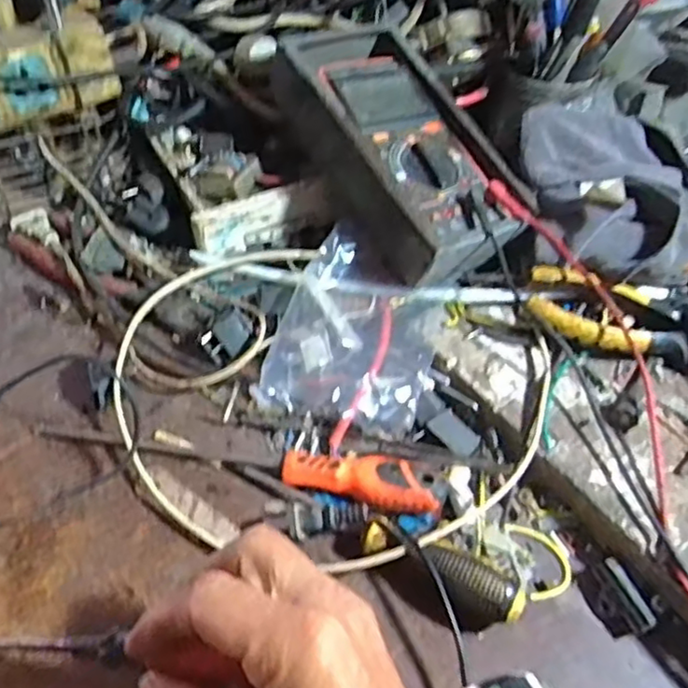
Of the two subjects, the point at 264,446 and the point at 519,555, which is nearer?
the point at 519,555

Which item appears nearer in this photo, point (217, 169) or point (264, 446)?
point (264, 446)

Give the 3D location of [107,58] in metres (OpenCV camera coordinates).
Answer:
(-0.169, -0.205, 0.472)

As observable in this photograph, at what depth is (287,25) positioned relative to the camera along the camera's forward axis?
0.592m

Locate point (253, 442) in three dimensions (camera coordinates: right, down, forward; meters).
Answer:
(-0.056, 0.061, 0.405)

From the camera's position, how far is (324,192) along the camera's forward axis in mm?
524

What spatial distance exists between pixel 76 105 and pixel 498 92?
34.8cm

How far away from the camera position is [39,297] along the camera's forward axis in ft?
1.583

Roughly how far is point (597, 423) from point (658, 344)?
7.4 centimetres

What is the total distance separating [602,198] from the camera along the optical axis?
42.2 centimetres

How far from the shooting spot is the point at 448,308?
1.483 ft

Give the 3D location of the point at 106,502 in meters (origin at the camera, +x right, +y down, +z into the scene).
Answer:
(-0.135, 0.090, 0.375)

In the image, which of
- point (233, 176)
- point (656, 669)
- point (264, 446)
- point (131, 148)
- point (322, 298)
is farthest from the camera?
point (131, 148)

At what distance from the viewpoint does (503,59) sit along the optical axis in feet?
1.849

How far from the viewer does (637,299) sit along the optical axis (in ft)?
1.452

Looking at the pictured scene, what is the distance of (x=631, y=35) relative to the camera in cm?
52.0

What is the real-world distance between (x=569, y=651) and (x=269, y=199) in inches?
14.16

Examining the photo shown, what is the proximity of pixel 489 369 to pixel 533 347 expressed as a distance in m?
0.037

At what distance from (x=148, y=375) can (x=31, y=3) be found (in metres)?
0.281

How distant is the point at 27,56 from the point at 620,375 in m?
0.448

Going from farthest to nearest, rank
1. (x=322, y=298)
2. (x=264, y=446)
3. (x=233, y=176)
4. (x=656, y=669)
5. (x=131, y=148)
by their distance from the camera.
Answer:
1. (x=131, y=148)
2. (x=233, y=176)
3. (x=322, y=298)
4. (x=264, y=446)
5. (x=656, y=669)

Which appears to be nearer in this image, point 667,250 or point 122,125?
point 667,250

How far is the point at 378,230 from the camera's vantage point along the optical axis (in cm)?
46.3
